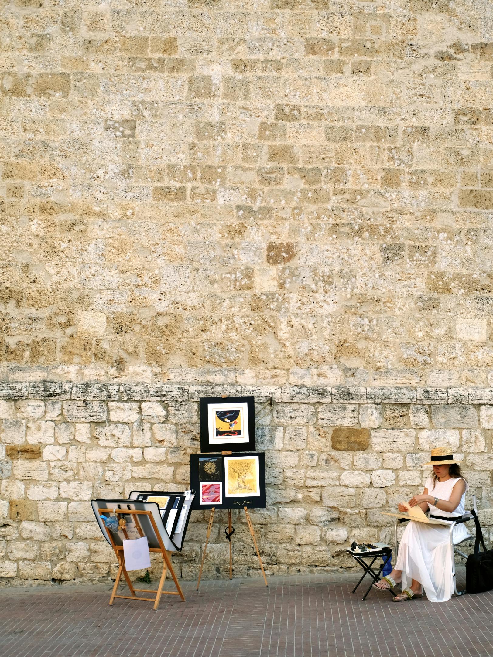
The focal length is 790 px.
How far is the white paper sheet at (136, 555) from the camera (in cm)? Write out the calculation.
Edges: (134, 539), (138, 569)
Physical span ≈ 26.1 cm
Apparent span = √((138 − 134)² + (569 − 539)²) = 30 px
Depth = focal length × physical span / apparent span = 790 × 26.1 / 30 = 687.3 cm
